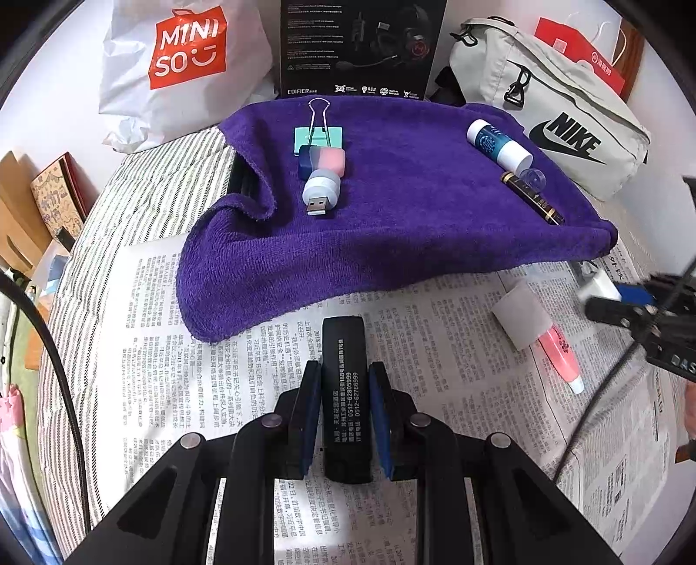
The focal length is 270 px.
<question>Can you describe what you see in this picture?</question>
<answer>A black gripper is closed around a dark printed item over a bed or table spread with newspaper, with a purple towel holding small items behind it and bags and a black box at the back.</answer>
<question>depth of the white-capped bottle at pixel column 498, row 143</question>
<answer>21.2cm</answer>
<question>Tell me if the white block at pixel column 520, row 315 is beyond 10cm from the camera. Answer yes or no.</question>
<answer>yes</answer>
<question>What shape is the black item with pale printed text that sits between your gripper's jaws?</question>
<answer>It is a long, narrow rectangle.</answer>
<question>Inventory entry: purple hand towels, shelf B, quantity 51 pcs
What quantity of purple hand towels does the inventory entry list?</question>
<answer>The entry lists 51 pcs.</answer>
